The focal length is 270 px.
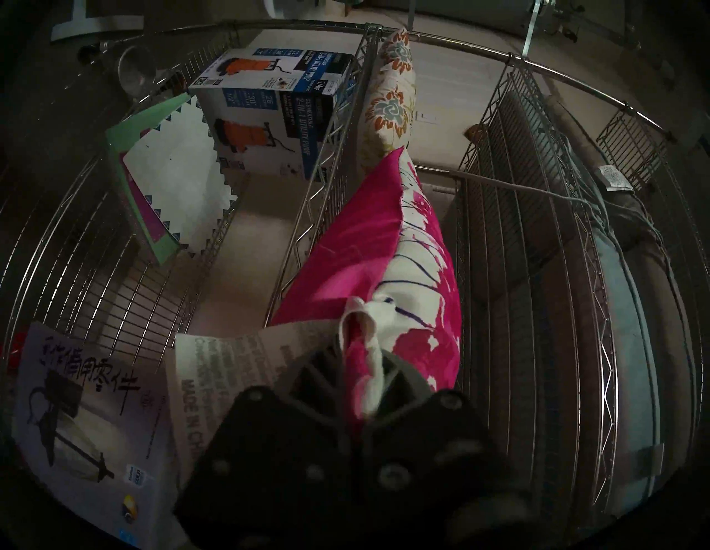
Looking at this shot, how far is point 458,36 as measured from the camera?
161.1cm

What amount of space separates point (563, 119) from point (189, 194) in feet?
2.816

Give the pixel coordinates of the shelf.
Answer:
[308, 216]

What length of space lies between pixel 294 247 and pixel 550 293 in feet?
1.290

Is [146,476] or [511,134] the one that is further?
[511,134]

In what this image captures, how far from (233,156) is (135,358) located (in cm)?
54.5

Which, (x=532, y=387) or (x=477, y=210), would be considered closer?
(x=532, y=387)

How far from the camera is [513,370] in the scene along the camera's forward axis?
45.2 centimetres

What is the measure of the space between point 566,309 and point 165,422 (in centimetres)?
52.0

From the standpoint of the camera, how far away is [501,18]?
153.5 centimetres

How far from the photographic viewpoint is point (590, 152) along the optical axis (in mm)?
460

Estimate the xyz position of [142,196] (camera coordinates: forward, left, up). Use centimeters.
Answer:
(43.2, 37.1, 12.7)

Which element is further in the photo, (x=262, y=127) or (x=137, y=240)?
(x=262, y=127)

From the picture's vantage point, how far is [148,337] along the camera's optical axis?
61.4cm

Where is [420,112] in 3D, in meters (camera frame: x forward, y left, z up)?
(1.198, -0.321, 0.723)

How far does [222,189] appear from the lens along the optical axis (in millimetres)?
663

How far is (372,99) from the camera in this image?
0.490 meters

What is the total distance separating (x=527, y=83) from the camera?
0.492 m
